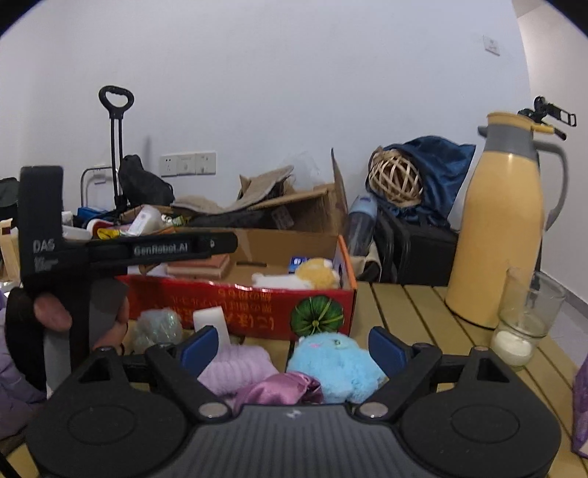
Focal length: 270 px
* **3D dist the blue plush near (x=336, y=362) to pixel (x=483, y=179) (millimeters):** 315
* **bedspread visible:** NO
* **measured distance pixel (x=431, y=163) to pixel (x=141, y=112) (millimeters):** 1160
* **the slatted table near (x=423, y=305) range from camera (millimeters):** 392
